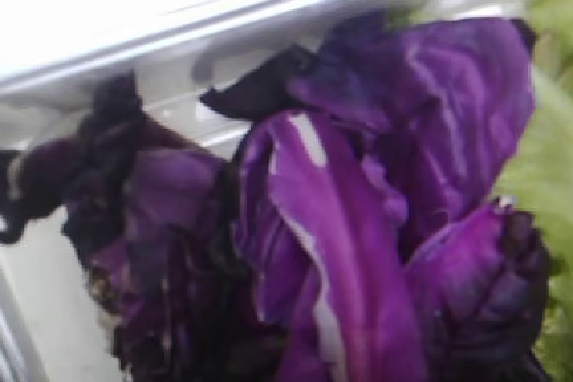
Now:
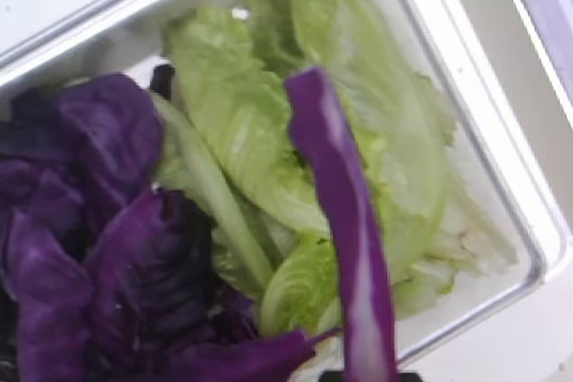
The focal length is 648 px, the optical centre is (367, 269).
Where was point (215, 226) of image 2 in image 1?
[562, 271]
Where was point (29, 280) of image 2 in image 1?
[299, 300]
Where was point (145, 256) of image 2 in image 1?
[464, 302]
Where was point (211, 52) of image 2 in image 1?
out of view
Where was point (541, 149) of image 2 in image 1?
out of view
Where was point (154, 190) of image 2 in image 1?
[502, 205]
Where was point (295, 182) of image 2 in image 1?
out of view
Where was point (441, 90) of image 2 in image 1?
out of view
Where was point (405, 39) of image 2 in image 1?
out of view
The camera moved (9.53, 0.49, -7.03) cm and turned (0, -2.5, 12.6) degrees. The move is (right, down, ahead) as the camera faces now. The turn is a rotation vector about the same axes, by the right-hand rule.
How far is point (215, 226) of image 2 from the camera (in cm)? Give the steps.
In image 1: (562, 271)
Lens distortion: small
Corrected for the turn = (562, 271) rotated by (0, 2.5, -12.6) degrees = (589, 225)
Shift in x = 589 − 215 = 374 px
Pixels from centre = 589 − 367 = 222 px
Depth = (focal length × move right − pixels from centre × move ahead) ÷ shift = (648 × 9.53 − 222 × (-7.03)) ÷ 374 = (6175.44 − (-1560.66)) ÷ 374 = 7736.1 ÷ 374 = 20.7 cm
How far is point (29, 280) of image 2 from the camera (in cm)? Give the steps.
In image 1: (299, 300)
Lens distortion: small
Corrected for the turn = (299, 300) rotated by (0, 2.5, -12.6) degrees = (336, 311)
Shift in x = 336 − 29 = 307 px
Pixels from centre = 336 − 367 = -31 px
Depth = (focal length × move right − pixels from centre × move ahead) ÷ shift = (648 × 9.53 − (-31) × (-7.03)) ÷ 307 = (6175.44 − 217.93) ÷ 307 = 5957.51 ÷ 307 = 19.4 cm
